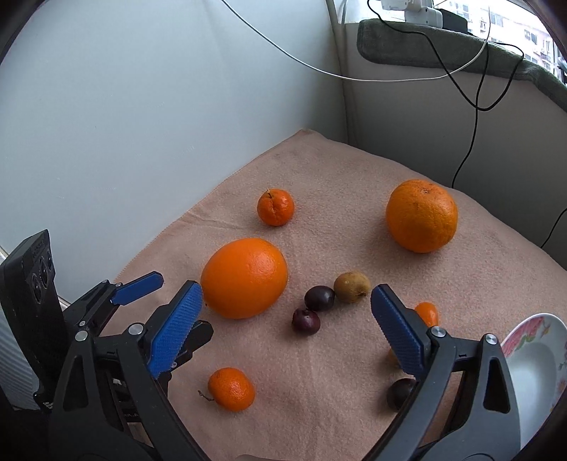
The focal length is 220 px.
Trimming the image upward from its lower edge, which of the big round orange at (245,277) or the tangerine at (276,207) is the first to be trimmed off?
The big round orange.
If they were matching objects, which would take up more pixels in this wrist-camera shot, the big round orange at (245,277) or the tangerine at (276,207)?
The big round orange.
